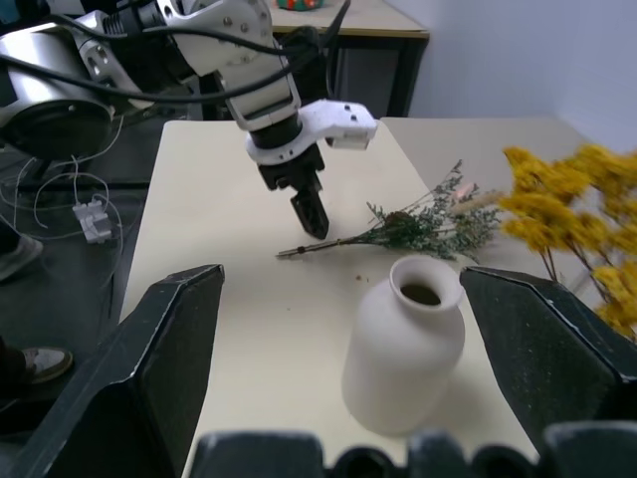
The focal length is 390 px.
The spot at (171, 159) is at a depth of 60 cm.
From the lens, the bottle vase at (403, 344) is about 26 cm away.
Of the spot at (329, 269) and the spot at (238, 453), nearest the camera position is the spot at (238, 453).
